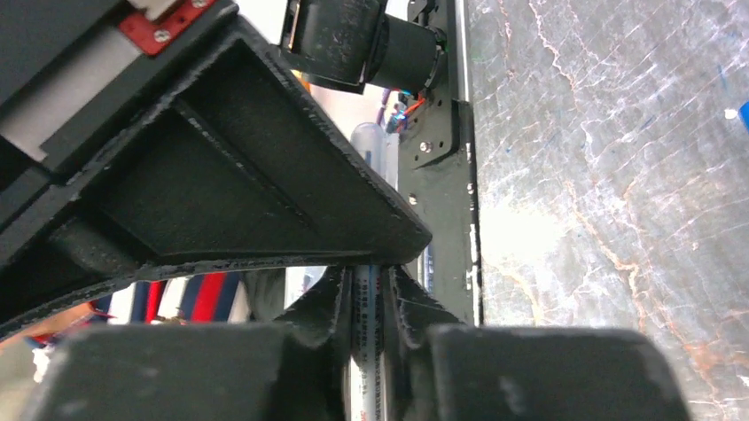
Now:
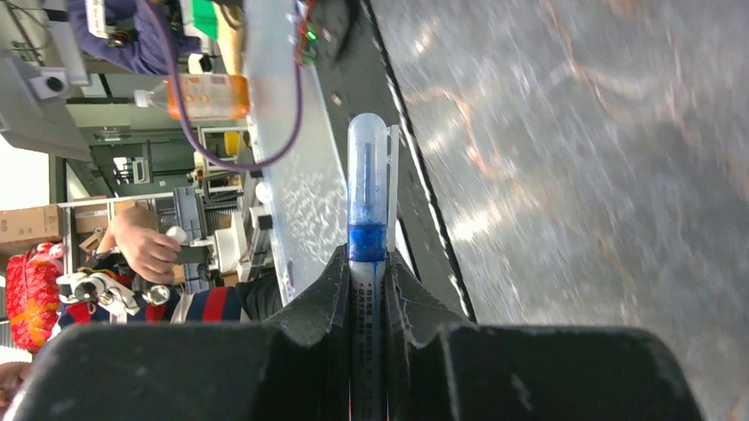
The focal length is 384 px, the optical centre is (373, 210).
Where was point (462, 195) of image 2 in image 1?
hidden
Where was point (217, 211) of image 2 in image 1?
hidden
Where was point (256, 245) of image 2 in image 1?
hidden
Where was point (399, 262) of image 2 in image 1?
on the gripper
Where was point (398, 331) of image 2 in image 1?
on the gripper
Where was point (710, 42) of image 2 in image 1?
out of view
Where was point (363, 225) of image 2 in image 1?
moved
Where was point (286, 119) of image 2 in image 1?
hidden
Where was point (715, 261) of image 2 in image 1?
out of view
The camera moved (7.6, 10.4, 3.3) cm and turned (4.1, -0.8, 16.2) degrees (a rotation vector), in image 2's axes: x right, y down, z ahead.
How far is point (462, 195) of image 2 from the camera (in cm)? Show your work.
In image 1: hidden, so can't triangulate
Estimated depth ≈ 21.4 cm
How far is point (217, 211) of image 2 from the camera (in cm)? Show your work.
In image 1: hidden, so can't triangulate
Estimated depth ≈ 365.2 cm
